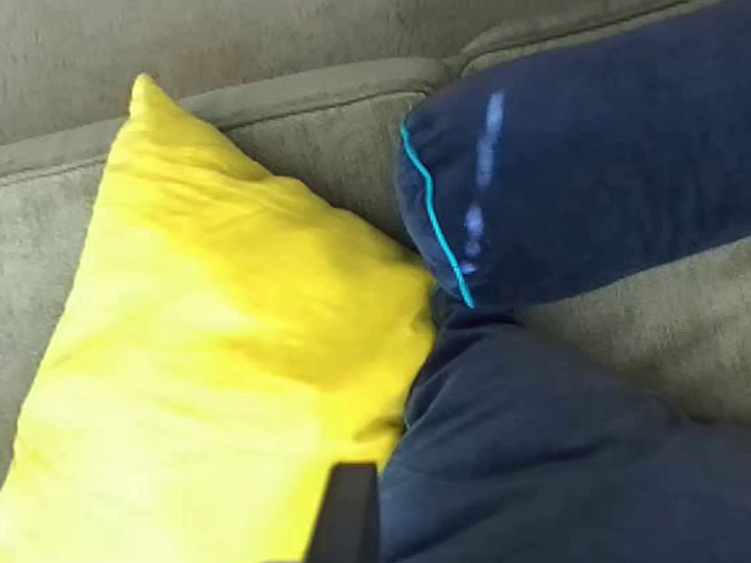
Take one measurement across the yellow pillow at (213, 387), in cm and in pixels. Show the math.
Actual size ≈ 28.8 cm
Edges: (54, 329), (390, 453)
Size in the image = sqrt((390 - 54)^2 + (453 - 329)^2) = 358 px
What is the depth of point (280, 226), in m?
0.756
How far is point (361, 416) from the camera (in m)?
0.740
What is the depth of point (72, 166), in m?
0.877
